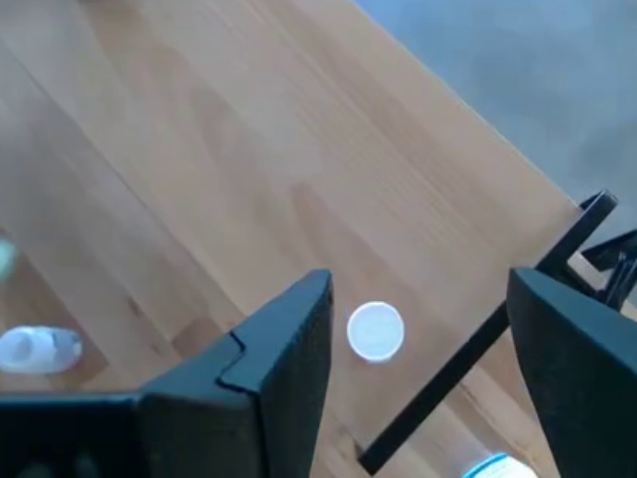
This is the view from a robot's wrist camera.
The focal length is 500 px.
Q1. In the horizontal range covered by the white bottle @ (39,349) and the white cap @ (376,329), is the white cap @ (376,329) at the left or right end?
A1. right

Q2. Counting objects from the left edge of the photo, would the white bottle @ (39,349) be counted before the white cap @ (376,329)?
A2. yes

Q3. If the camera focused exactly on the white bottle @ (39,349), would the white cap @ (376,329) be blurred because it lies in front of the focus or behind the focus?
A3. in front of the focus

